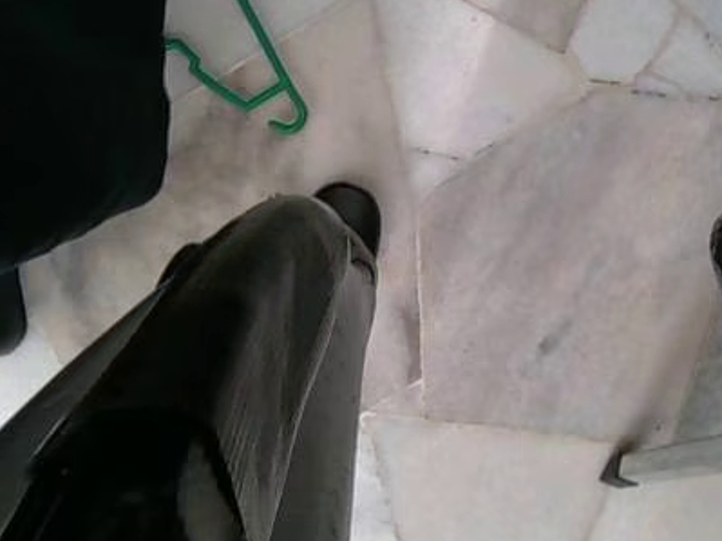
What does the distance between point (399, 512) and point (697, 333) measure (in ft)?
1.046

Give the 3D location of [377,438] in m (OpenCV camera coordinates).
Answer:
(0.015, 0.151, 0.674)

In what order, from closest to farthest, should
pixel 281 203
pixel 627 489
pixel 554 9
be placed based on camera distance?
1. pixel 281 203
2. pixel 554 9
3. pixel 627 489

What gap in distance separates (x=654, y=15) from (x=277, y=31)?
32.0 cm

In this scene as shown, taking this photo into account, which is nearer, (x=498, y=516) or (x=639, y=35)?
(x=639, y=35)

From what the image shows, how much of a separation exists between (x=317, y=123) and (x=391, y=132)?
63 mm

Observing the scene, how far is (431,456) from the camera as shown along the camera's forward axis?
2.221ft

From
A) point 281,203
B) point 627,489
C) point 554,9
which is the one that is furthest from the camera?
point 627,489

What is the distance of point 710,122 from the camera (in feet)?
2.016

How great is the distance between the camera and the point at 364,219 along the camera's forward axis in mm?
616

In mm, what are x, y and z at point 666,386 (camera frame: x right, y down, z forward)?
(281, 107, 660)

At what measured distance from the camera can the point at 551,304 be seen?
25.46 inches

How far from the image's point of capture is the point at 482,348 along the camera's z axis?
655 millimetres

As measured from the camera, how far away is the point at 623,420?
2.190ft

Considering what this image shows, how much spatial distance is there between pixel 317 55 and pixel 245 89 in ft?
0.219

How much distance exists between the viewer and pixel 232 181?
0.630m

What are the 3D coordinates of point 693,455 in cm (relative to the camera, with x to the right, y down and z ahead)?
(26.0, 14.4, 56.3)

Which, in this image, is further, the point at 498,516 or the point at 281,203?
the point at 498,516

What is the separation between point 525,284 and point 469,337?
6.8 centimetres

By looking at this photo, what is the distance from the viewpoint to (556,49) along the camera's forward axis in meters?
0.605

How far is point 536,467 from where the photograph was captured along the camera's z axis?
26.69 inches

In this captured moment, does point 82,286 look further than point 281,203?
Yes

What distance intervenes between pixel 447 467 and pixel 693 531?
0.815 feet
